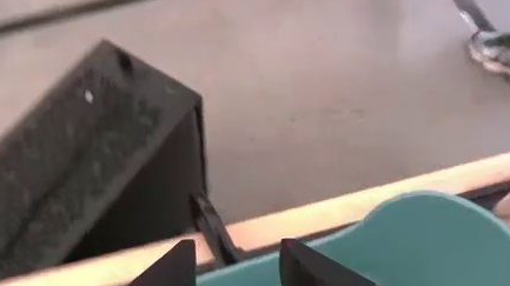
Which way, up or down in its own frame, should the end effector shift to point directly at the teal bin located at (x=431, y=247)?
down
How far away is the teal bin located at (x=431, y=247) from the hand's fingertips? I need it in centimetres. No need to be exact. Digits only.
15
